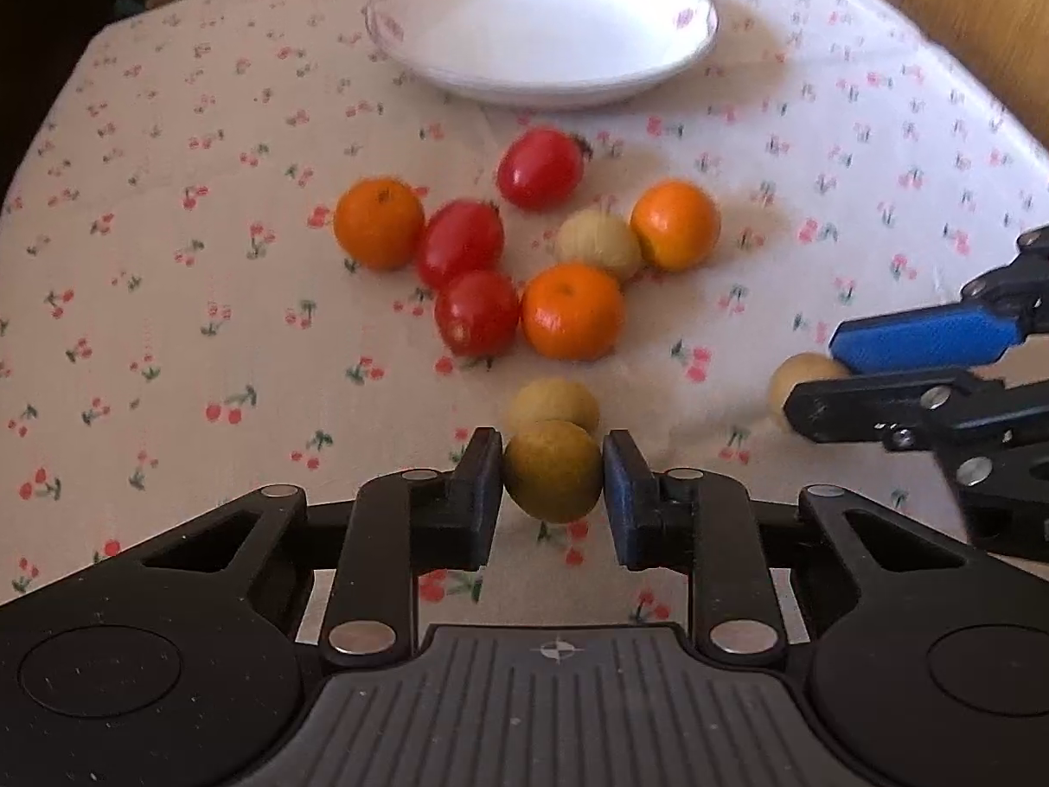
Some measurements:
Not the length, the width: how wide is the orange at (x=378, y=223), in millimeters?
33 millimeters
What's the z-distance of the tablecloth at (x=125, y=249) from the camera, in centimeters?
23.1 centimeters
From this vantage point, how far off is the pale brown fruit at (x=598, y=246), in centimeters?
22.4 centimeters
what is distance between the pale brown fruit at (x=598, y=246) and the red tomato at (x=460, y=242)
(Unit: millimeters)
48 millimeters
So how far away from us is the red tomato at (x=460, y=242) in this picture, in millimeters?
221 millimeters
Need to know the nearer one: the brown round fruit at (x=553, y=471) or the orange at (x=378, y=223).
The brown round fruit
